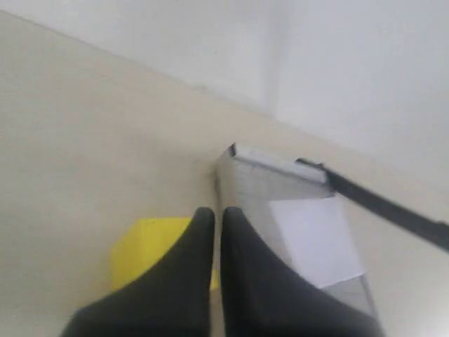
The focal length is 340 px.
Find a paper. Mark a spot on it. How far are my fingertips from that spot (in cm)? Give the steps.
Where the fingertips would meet: at (228, 245), depth ~ 12.0 cm
Paper: at (312, 225), depth ~ 42.9 cm
Forward = object depth - fingertip depth = 42.9 - 12.0 = 30.9 cm
Right of the fingertips ~ 10.9 cm
Down from the fingertips ~ 5.7 cm
Straight-line distance = sqrt(forward**2 + right**2 + down**2) = sqrt(30.9**2 + 10.9**2 + 5.7**2) = 33.3 cm
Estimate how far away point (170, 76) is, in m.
0.517
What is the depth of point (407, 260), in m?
0.538
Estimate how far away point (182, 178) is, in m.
0.412
